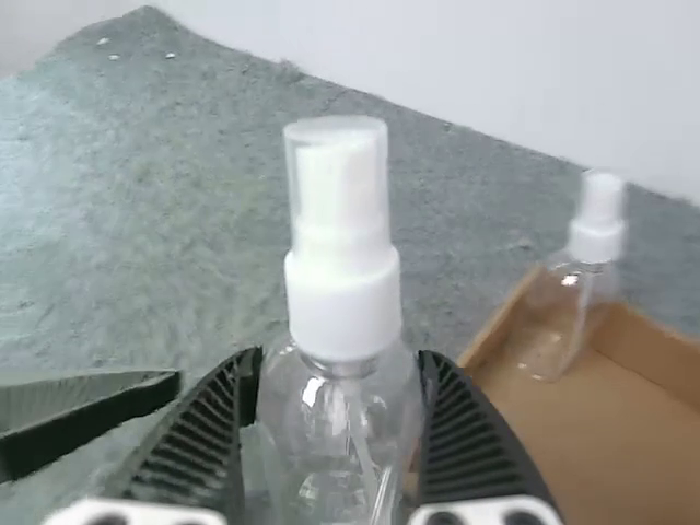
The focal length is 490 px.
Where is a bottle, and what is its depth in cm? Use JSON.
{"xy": [570, 295], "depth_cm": 32.1}
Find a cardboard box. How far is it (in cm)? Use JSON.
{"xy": [608, 432], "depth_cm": 34.2}
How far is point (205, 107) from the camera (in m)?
0.56
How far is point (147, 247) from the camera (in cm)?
43.8
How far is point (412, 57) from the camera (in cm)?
58.5
